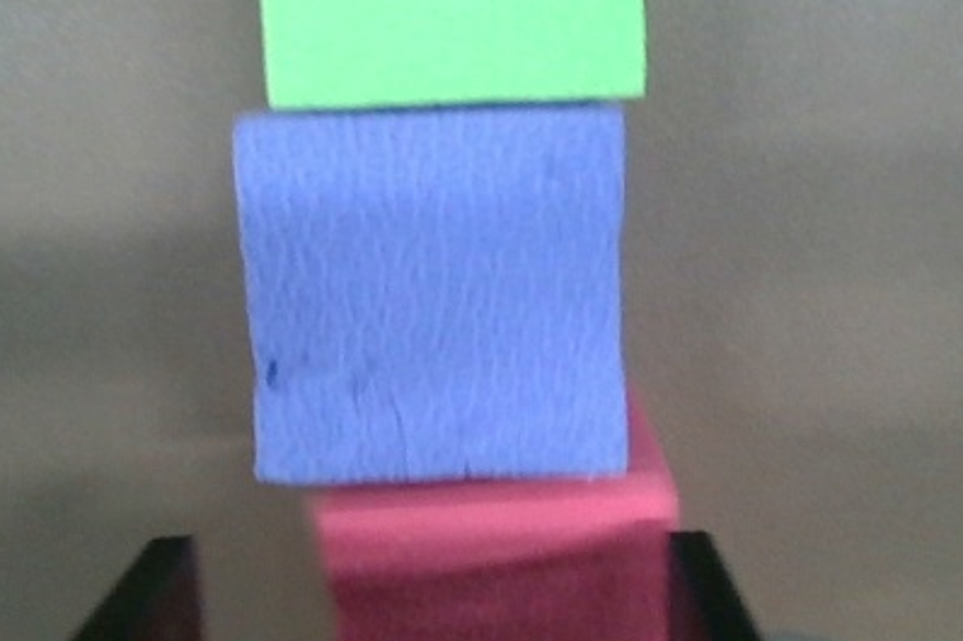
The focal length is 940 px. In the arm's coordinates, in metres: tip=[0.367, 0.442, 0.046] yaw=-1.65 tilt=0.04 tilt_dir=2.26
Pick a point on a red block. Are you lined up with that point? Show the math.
Red block: at (494, 625)
Where the gripper would land: (435, 557)
Error right in the image ≈ 0.010 m
Error up in the image ≈ -0.005 m
Image right, in the arm's axes = (cos(yaw), sin(yaw)) = (cos(-1.65), sin(-1.65)) = (-0.079, -0.997)
Image up, in the arm's axes = (-sin(yaw), cos(yaw)) = (0.997, -0.079)
Move = error right × image right + error up × image up = 0.010 × (-0.079, -0.997) + (-0.005) × (0.997, -0.079) = (-0.006, -0.010) m
Goal = tip + move = (0.367, 0.442) + (-0.006, -0.010) = (0.361, 0.432) m
Length of the move = √((-0.006)² + (-0.010)²) = 0.012 m
Lined up (within 0.02 m)? 0.012 < 0.02, so yes
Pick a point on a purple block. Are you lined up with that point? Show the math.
Purple block: at (434, 291)
Where the gripper would land: (435, 557)
Error right in the image ≈ 0.002 m
Error up in the image ≈ 0.051 m
Image right, in the arm's axes = (cos(yaw), sin(yaw)) = (cos(-1.65), sin(-1.65)) = (-0.079, -0.997)
Image up, in the arm's axes = (-sin(yaw), cos(yaw)) = (0.997, -0.079)
Move = error right × image right + error up × image up = 0.002 × (-0.079, -0.997) + 0.051 × (0.997, -0.079) = (0.051, -0.006) m
Goal = tip + move = (0.367, 0.442) + (0.051, -0.006) = (0.418, 0.436) m
Length of the move = √(0.051² + (-0.006)²) = 0.051 m
Lined up (within 0.02 m)? 0.051 ≥ 0.02, so no
